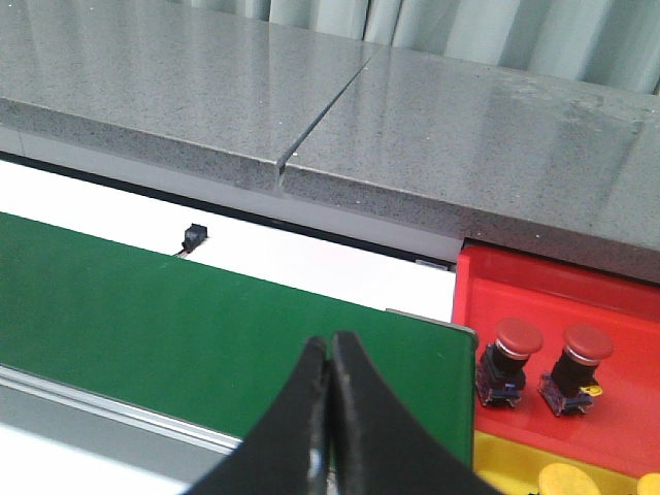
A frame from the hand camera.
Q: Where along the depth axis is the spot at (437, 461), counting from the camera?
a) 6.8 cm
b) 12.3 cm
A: a)
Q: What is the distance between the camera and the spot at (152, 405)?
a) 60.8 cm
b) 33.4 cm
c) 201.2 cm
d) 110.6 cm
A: b)
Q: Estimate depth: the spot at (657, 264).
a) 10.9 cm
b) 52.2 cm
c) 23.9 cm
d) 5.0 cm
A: b)
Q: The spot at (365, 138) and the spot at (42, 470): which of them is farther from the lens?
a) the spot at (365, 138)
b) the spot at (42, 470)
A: a)
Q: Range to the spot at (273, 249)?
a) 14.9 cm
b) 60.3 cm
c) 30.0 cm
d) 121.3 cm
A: b)
